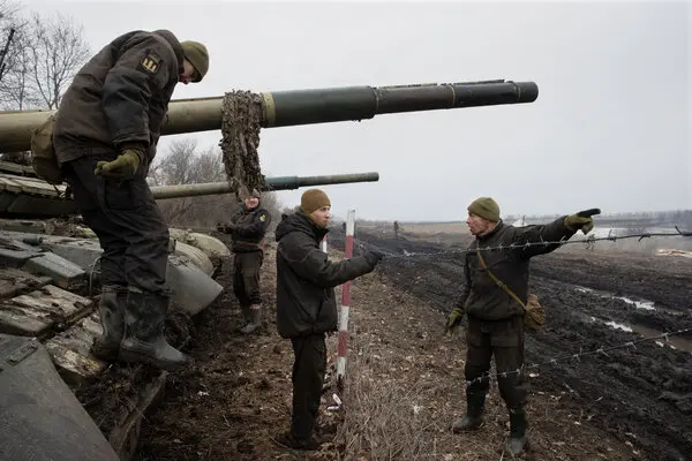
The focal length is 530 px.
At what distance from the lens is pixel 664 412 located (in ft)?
17.8

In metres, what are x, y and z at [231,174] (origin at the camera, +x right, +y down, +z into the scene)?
(-0.83, -0.40, 3.84)

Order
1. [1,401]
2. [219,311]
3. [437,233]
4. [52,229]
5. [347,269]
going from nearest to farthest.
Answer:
[1,401] < [347,269] < [52,229] < [219,311] < [437,233]

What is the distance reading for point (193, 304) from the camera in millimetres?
5641

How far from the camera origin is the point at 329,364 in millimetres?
5836

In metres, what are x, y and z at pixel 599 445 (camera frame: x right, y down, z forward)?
(2.18, 1.86, 4.60)

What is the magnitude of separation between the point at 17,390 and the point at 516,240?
3.55 m

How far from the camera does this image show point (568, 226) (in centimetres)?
378

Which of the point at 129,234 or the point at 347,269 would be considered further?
the point at 347,269

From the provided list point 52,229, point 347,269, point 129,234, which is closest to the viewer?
point 129,234

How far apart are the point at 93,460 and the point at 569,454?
12.2 feet

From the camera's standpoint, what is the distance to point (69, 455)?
2.21m

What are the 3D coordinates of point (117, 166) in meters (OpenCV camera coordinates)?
(-1.02, -0.29, 2.38)

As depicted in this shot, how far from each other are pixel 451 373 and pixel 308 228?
3163 millimetres

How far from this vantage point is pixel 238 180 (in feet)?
12.6

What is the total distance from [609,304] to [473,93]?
8946mm

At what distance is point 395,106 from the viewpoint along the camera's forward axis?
3963 mm

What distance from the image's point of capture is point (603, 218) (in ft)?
256

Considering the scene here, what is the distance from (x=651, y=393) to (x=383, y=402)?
357cm

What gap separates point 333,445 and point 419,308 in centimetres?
648

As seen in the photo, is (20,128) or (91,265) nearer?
(20,128)

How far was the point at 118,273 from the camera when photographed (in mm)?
2893

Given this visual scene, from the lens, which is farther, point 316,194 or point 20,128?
point 316,194
